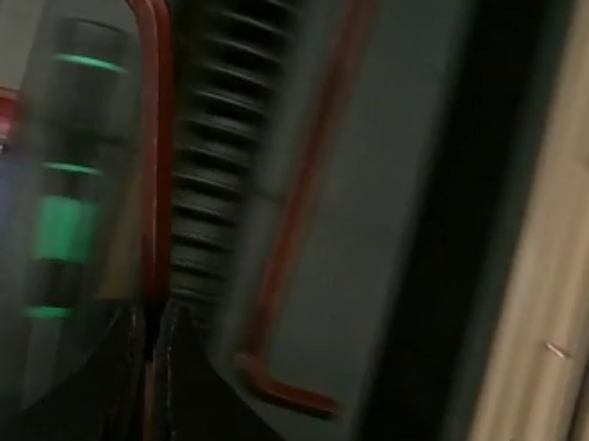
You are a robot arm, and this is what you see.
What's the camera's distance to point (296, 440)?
Roughly 25.4 centimeters
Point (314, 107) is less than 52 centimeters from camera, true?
Yes
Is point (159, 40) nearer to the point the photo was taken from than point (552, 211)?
Yes
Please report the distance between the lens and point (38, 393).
Roughly 22.6 centimeters
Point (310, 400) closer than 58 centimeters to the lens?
Yes
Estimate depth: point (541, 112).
Roughly 23.9 centimeters
